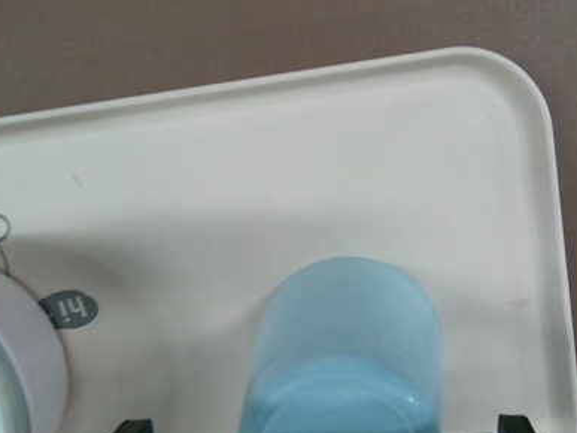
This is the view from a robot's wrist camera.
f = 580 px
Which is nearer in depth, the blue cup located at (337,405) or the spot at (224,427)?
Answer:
The blue cup located at (337,405)
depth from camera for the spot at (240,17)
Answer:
22.2 centimeters
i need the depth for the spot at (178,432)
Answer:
24.8 centimeters
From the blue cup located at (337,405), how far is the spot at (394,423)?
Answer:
1.5 centimeters
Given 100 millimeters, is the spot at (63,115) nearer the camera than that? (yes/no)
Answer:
No
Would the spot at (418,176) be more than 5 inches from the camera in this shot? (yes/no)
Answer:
Yes
